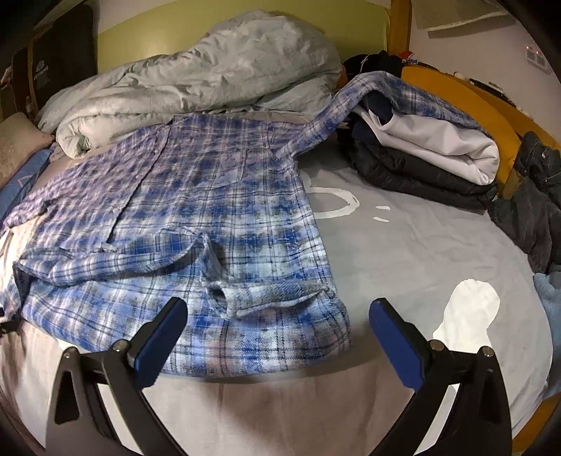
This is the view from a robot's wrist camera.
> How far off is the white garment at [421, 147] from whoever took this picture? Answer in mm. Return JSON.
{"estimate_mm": 234}
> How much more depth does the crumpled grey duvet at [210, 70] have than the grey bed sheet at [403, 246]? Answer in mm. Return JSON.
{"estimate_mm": 262}
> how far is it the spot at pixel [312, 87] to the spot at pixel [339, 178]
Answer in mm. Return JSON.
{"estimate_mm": 364}
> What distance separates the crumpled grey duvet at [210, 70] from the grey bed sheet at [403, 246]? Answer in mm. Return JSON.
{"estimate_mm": 661}
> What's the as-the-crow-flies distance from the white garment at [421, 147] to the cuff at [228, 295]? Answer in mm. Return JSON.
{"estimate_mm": 302}
